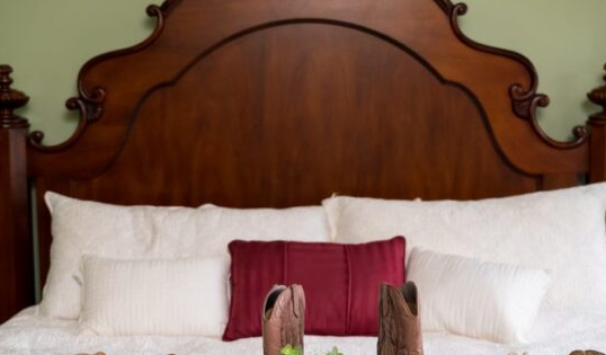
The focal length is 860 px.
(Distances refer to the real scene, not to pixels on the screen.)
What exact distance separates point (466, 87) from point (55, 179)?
140 centimetres

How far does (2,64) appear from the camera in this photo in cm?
285

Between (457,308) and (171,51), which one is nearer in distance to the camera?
(457,308)

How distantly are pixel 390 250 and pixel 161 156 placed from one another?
87 cm

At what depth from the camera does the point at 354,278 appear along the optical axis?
2.41m

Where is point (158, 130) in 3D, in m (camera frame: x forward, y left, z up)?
(2.87, 0.48, 0.16)

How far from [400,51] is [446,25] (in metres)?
0.17

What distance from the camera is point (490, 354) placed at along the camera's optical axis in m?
2.15

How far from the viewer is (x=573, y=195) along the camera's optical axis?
2664 millimetres

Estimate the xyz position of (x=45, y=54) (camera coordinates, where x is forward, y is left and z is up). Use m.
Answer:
(2.90, 0.86, 0.41)

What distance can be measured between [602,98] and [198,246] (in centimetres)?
138

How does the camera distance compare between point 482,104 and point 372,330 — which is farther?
point 482,104

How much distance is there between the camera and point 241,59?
286 cm

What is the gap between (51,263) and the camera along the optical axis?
2.68 meters

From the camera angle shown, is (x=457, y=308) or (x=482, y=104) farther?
(x=482, y=104)

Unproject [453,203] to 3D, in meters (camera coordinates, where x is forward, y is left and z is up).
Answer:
(2.69, -0.47, -0.08)

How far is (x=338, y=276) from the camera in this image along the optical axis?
2.42 metres

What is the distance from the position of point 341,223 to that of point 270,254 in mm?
329

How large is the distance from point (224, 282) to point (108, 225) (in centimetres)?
43

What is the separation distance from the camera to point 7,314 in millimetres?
2840

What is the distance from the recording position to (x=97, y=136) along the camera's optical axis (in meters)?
2.86
